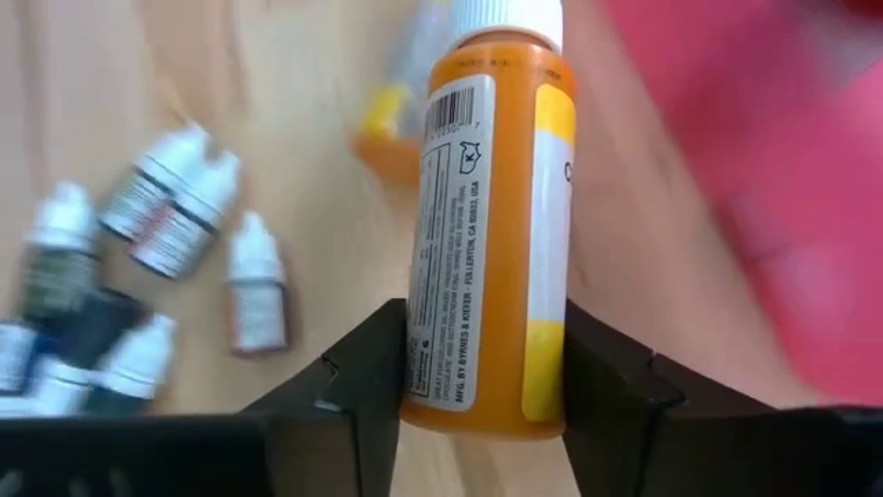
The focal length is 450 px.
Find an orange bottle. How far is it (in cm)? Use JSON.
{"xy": [489, 269], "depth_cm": 8.2}
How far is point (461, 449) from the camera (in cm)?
14.3
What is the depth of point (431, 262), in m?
0.088
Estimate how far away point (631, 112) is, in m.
0.170
